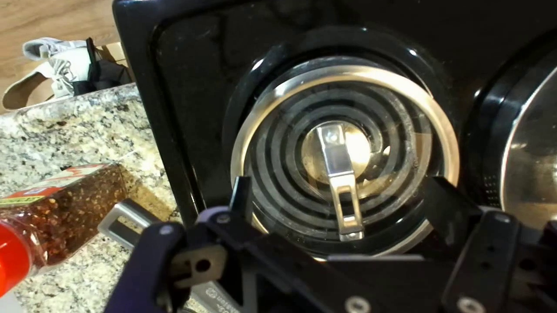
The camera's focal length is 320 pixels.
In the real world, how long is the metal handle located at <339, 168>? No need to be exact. 9 centimeters
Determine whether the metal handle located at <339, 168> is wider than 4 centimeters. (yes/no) No
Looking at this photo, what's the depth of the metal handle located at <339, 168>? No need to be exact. 23 centimeters
